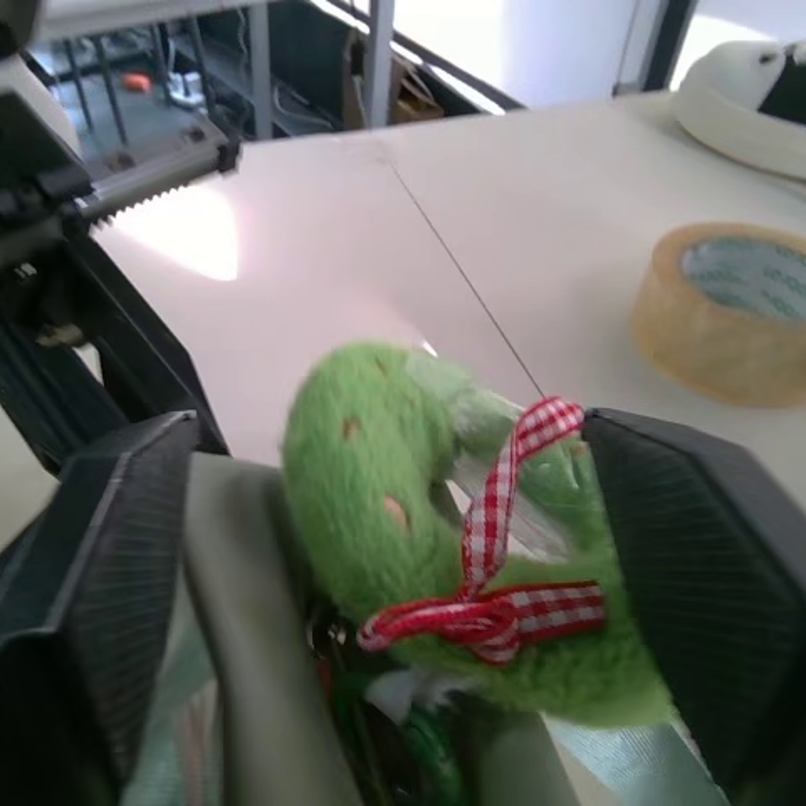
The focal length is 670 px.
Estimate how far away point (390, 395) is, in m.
0.11
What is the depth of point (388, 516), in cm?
9.8
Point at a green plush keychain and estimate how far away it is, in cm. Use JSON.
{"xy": [388, 420], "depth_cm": 10.9}
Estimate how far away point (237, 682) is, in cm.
9.6
